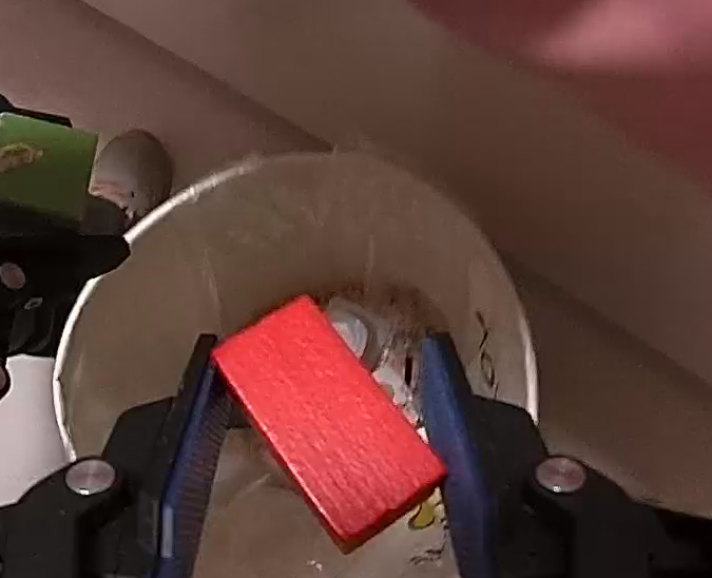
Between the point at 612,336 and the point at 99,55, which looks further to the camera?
the point at 99,55

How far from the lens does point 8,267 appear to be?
0.14 metres

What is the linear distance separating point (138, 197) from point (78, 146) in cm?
45.4

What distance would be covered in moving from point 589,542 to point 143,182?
23.63 inches

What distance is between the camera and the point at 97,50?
667 mm

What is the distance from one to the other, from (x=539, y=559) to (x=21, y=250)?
13.2 cm

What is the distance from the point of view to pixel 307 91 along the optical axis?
0.57 m

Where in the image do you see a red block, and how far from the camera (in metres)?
(329, 413), 0.103 metres

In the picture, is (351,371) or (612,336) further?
(612,336)

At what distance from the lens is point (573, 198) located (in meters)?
0.50

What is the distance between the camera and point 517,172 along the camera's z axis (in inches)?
20.25

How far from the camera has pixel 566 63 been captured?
116 mm

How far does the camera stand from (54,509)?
0.07m

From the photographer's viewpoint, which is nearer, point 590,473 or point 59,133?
point 590,473

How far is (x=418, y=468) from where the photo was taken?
9.8 cm

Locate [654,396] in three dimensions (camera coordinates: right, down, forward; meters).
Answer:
(0.274, 0.105, 0.548)

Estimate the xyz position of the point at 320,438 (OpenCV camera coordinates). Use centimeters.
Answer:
(-0.5, 2.4, 10.1)

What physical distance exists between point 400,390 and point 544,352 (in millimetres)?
138
